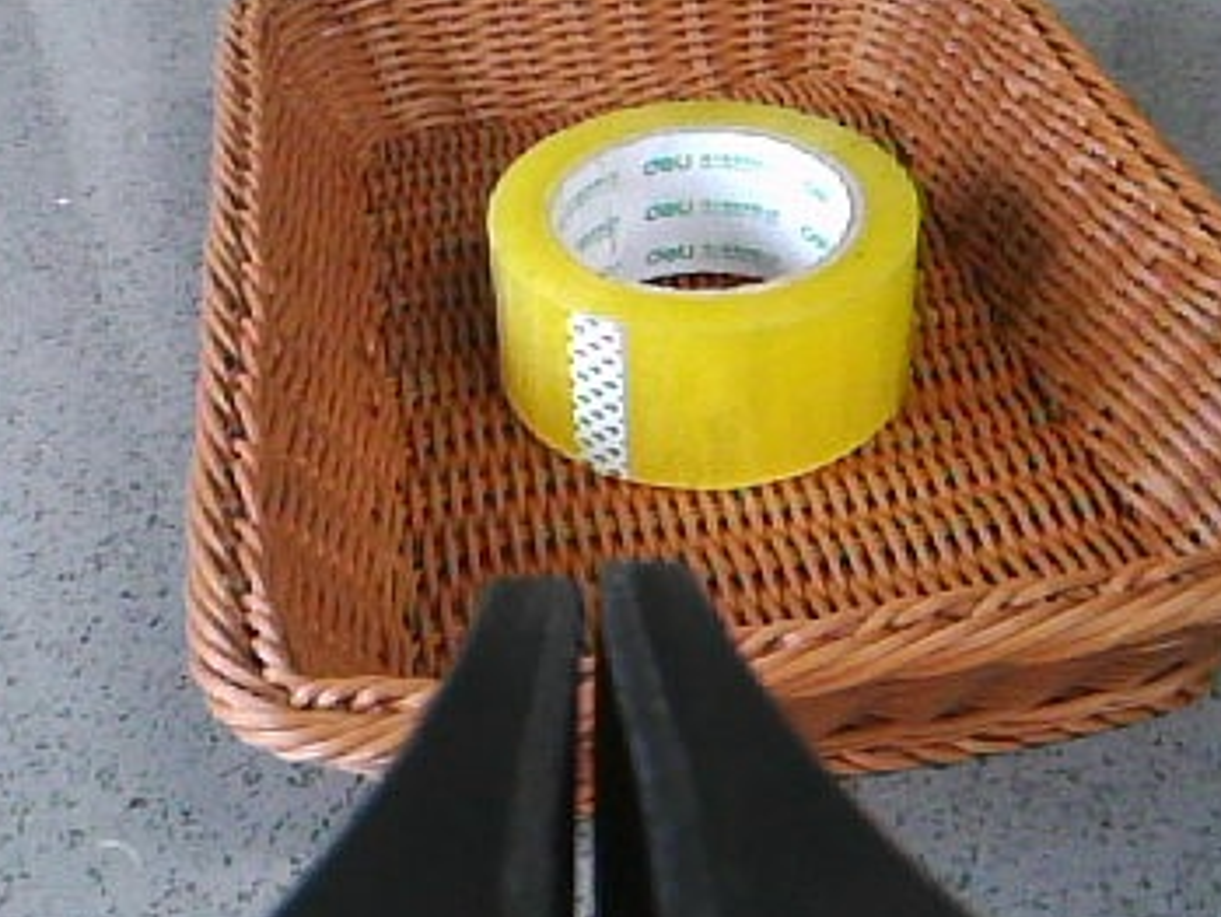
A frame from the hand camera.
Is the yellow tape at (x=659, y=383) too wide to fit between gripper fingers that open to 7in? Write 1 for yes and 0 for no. 0
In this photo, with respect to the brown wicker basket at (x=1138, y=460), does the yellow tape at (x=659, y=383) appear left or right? left
